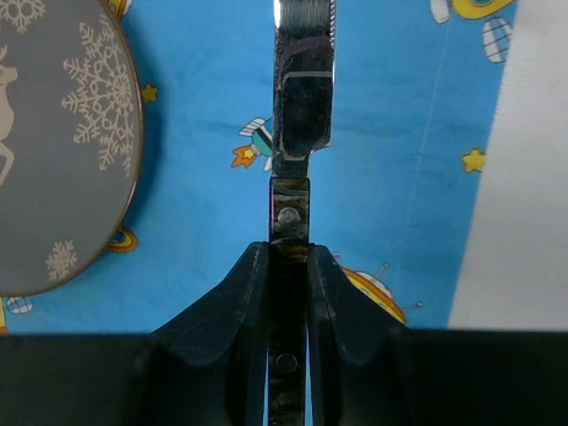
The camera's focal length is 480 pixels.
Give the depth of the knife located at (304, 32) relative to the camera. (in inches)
4.5 in
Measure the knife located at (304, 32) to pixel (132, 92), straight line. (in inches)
6.8 in
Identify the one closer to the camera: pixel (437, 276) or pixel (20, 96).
pixel (437, 276)
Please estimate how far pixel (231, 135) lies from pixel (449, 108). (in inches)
4.6 in
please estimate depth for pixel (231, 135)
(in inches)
10.6 in
